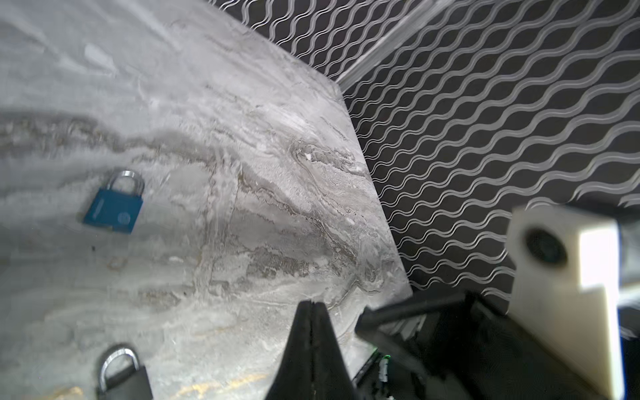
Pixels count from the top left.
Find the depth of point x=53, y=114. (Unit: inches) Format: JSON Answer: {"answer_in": 8.8}
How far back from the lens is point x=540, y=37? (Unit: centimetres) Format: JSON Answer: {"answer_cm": 49.9}
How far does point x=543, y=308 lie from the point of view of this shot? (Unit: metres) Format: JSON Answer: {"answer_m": 0.124}
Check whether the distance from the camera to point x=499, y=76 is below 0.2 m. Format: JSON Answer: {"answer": false}
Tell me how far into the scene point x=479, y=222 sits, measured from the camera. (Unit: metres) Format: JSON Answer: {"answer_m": 0.571}
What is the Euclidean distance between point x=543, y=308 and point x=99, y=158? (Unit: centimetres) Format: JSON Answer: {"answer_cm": 38.3}
